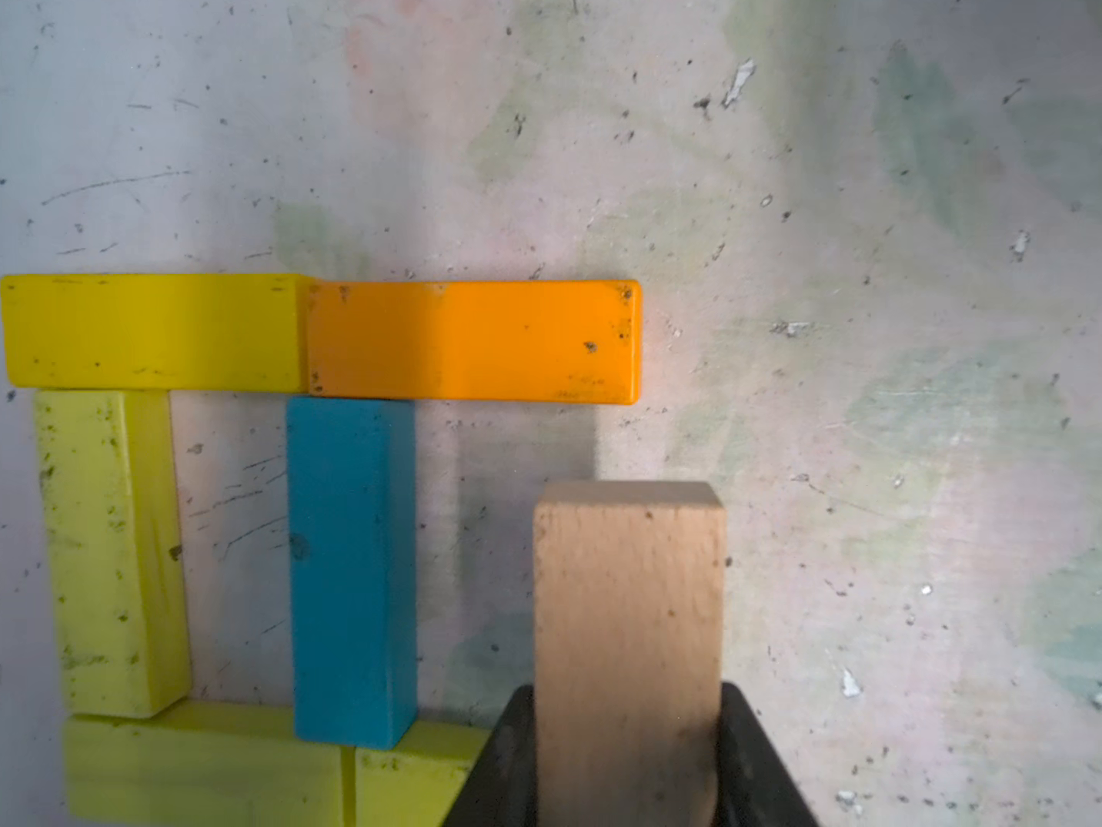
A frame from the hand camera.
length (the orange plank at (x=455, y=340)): 8.5 cm.
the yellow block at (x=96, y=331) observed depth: 13.9 cm.
